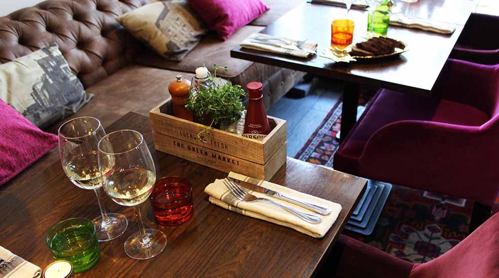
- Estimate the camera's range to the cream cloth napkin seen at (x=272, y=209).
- 1.30 metres.
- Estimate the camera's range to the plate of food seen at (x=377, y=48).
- 1.94 metres.
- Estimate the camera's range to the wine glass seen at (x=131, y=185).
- 1.22 metres.
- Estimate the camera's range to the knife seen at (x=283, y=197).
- 1.33 metres.
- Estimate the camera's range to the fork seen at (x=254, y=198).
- 1.33 metres.
